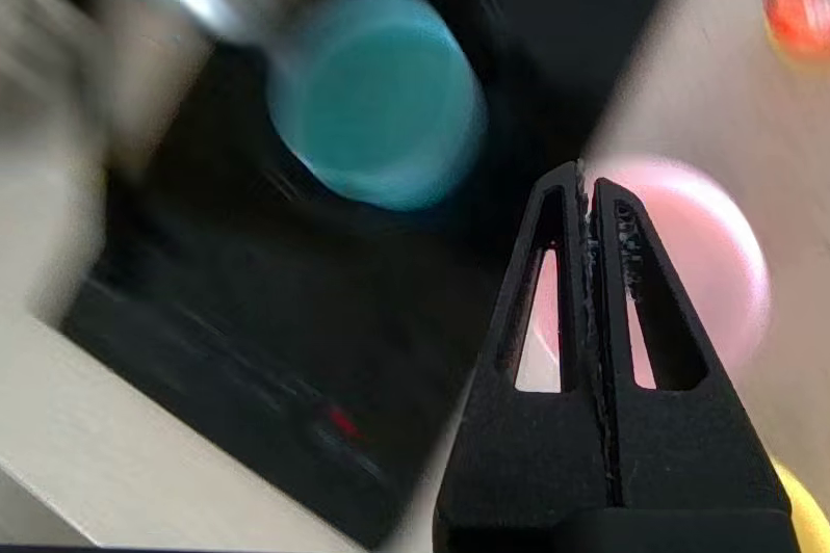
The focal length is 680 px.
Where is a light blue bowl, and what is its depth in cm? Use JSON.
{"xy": [375, 102], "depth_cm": 35.7}
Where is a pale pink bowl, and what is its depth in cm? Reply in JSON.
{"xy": [700, 221], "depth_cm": 35.4}
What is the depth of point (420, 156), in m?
0.354
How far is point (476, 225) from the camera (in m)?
0.404
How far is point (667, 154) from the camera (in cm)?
38.7
